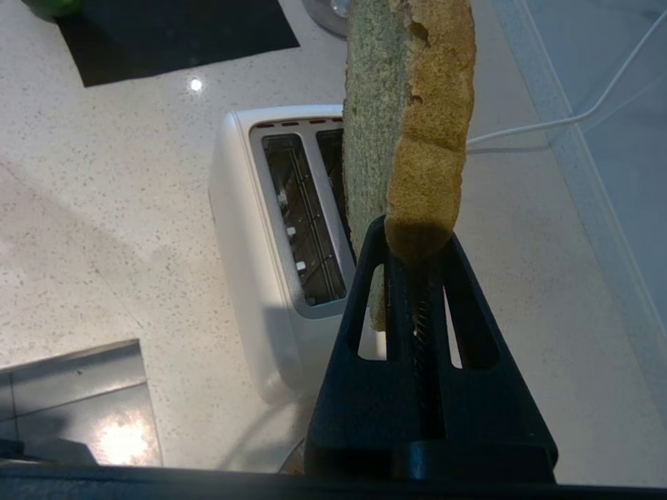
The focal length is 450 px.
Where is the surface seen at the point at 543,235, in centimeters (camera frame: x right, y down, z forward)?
(29.2, -2.1, 60.2)

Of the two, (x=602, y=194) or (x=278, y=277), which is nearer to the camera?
(x=278, y=277)

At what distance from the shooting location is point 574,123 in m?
0.629

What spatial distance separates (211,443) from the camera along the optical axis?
1.334 ft

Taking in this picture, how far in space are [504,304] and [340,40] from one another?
403mm

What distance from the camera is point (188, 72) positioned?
0.513m

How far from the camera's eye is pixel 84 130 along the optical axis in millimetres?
459

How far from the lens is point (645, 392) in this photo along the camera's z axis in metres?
0.571

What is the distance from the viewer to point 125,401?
40.2 centimetres

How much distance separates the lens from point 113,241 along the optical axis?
17.10 inches

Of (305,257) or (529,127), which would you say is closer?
(305,257)

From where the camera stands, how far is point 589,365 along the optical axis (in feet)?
1.827

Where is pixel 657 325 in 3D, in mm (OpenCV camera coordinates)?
(432, 101, 564)

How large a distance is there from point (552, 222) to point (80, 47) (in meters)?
0.609

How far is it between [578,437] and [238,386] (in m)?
0.408

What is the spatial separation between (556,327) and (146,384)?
1.568 feet
